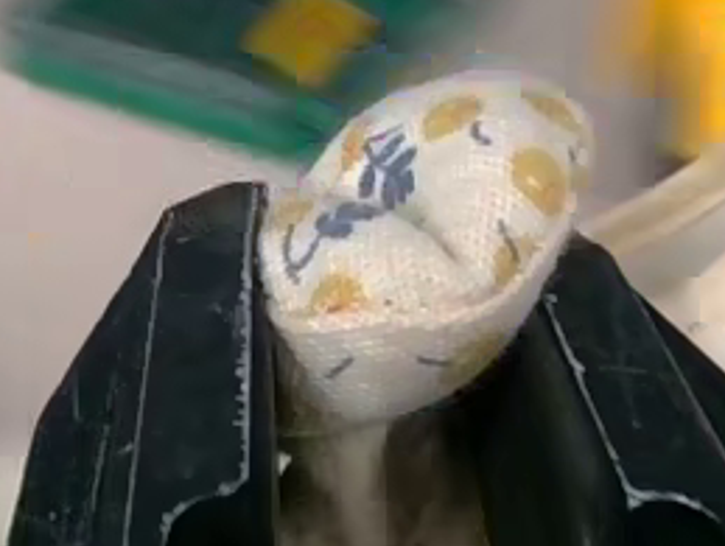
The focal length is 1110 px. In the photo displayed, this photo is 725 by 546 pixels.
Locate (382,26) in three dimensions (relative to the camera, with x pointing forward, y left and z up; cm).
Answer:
(34.3, -0.6, 7.7)

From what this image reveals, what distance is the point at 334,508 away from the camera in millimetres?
81

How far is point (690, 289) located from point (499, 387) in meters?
0.053

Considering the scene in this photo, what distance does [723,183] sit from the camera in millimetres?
131

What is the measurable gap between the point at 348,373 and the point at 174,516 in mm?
17

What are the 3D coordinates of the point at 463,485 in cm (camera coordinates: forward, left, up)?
(8.4, -0.7, -1.6)

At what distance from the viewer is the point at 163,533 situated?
6.1 centimetres

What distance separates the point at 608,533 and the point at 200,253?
3.2cm

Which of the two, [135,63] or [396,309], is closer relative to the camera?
[396,309]

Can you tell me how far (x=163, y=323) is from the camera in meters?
0.071

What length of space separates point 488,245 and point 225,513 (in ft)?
0.078

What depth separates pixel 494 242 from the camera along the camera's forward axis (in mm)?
72

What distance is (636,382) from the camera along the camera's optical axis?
0.071 meters

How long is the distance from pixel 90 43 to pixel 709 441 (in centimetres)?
30.7

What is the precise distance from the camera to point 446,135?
76 mm

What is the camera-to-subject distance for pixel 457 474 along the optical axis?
84mm

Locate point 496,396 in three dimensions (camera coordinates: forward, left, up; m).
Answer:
(0.077, -0.009, -0.008)

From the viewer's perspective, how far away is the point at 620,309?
76mm

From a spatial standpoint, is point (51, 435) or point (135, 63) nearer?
point (51, 435)
